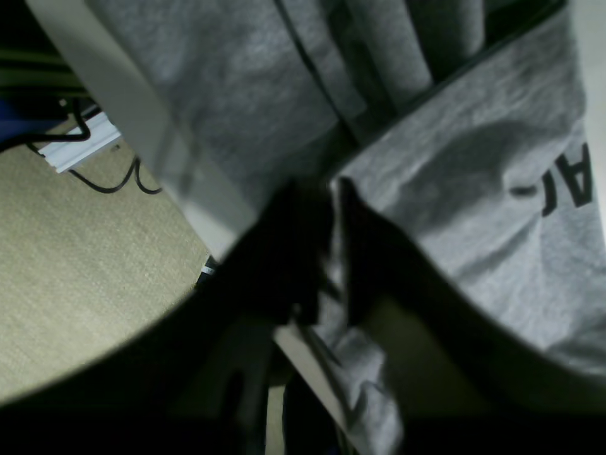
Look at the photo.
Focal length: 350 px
what depth is the spot at (516, 232) at
The spot at (516, 232) appears at a camera distance of 0.155 m.
From the camera, how far is the spot at (504, 52)?
The distance from the camera to the spot at (504, 52) comes out to 0.126 m.
Find the depth of the spot at (501, 162).
The z-distance from the camera to the spot at (501, 162) is 0.135 m.
Is the spot at (38, 187) located more distant from the camera compared to the spot at (160, 109)?
Yep.
Please give distance of the spot at (501, 162) from the spot at (572, 258).
Measured in 3D, the distance from the spot at (501, 162) to the spot at (572, 258) is 0.118 m.
